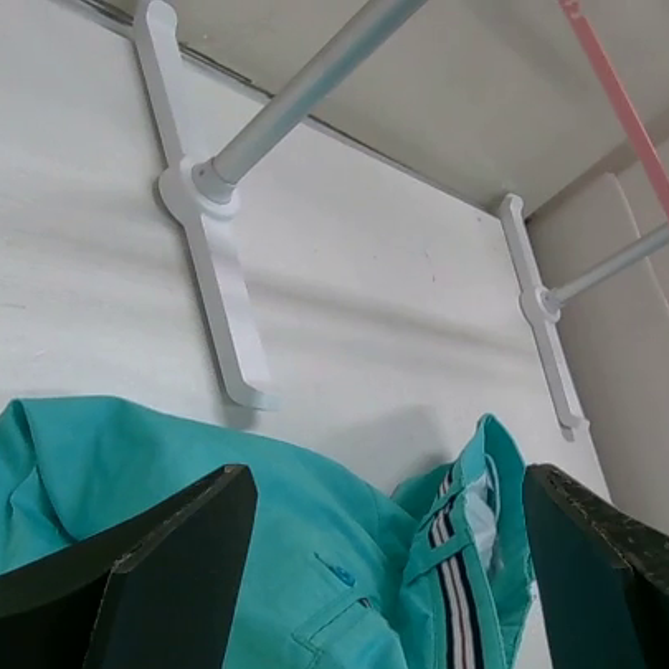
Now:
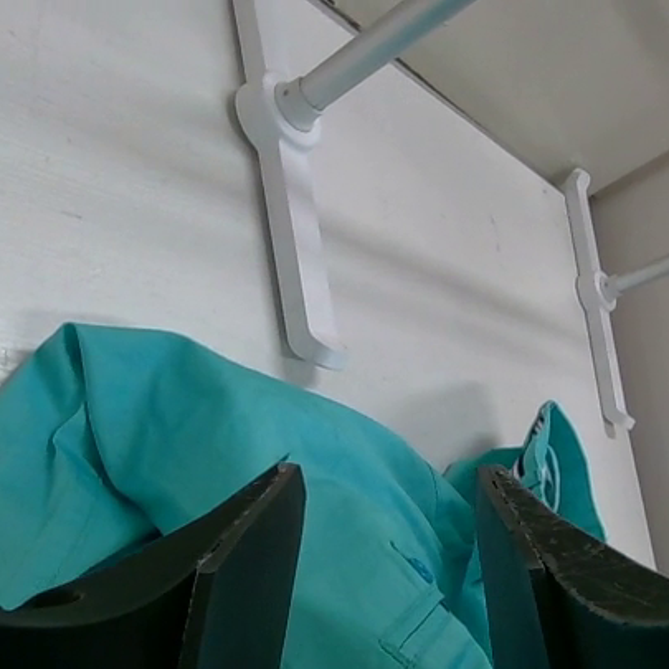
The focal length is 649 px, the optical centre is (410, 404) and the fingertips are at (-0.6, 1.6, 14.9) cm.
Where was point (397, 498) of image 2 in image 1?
[334, 516]
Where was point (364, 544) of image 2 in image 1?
[288, 557]
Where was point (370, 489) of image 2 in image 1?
[304, 511]
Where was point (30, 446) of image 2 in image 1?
out of view
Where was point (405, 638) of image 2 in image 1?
[316, 631]
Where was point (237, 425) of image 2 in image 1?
[169, 468]
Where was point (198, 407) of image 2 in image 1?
[135, 456]
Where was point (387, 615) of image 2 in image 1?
[302, 613]
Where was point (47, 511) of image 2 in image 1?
[6, 556]
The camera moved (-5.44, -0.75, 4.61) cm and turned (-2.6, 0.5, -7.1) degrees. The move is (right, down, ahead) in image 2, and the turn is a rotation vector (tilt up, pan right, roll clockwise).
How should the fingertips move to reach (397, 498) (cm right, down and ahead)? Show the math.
Match in image 1: (334, 516)
Lens distortion: small
With the camera's turn undone = (334, 516) rotated by (2.6, -0.5, 7.1) degrees = (317, 476)
Shift in x = 317 - 397 = -80 px
Pixels from centre = 317 - 410 = -93 px
Depth = (focal length · move right - pixels from centre · move ahead) / shift = (649 · (-5.44) - (-93) · 4.61) / (-80) = (-3530.56 - (-428.73)) / (-80) = -3101.83 / (-80) = 38.8 cm
Right of the camera = (x - centre x) · depth / focal length = (397 - 410) · 38.8 / 649 = -0.8 cm
Down from the camera = (y - centre y) · depth / focal length = (498 - 404) · 38.8 / 649 = 5.6 cm
Offset = (right, down, depth) - fingertips = (-0.8, 5.6, 38.8) - (-0.6, 1.6, 14.9) = (-0.2, 4.0, 23.9) cm
Would the fingertips close on that exact spot? no
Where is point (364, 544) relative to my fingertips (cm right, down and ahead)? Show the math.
Match in image 1: (288, 557)
Lens distortion: small
With the camera's turn undone = (288, 557) rotated by (2.6, -0.5, 7.1) degrees = (267, 510)
Shift in x = 267 - 364 = -97 px
Pixels from centre = 267 - 410 = -143 px
Depth = (focal length · move right - pixels from centre · move ahead) / shift = (649 · (-5.44) - (-143) · 4.61) / (-97) = (-3530.56 - (-659.23)) / (-97) = -2871.33 / (-97) = 29.6 cm
Right of the camera = (x - centre x) · depth / focal length = (364 - 410) · 29.6 / 649 = -2.1 cm
Down from the camera = (y - centre y) · depth / focal length = (544 - 404) · 29.6 / 649 = 6.4 cm
Offset = (right, down, depth) - fingertips = (-2.1, 6.4, 29.6) - (-0.6, 1.6, 14.9) = (-1.5, 4.8, 14.7) cm
Would the fingertips close on that exact spot? no
